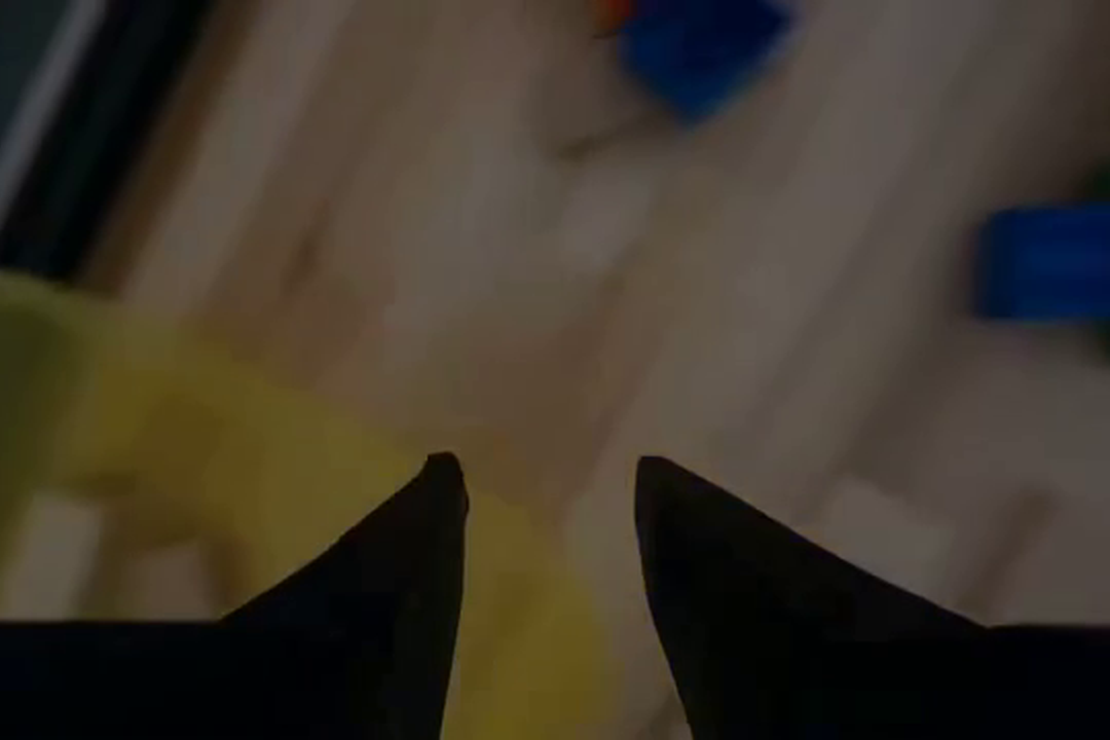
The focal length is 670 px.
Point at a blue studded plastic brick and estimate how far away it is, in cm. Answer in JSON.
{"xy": [1061, 260], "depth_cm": 18.5}
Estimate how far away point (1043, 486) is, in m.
0.21
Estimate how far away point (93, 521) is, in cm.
21.0
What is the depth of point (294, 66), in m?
0.21
